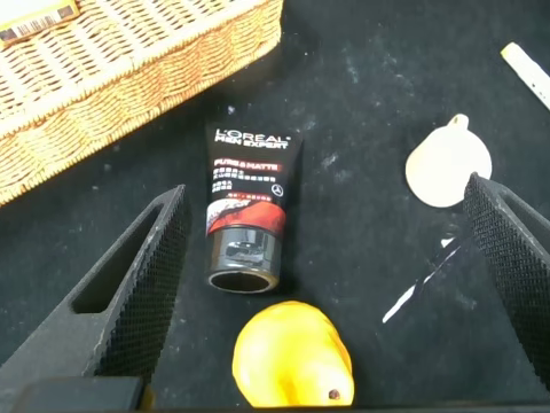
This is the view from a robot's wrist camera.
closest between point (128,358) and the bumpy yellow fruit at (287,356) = point (128,358)
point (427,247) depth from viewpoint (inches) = 11.2
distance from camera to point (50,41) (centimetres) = 29.0
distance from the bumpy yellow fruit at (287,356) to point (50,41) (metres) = 0.287
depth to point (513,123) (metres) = 0.330
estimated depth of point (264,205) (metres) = 0.241
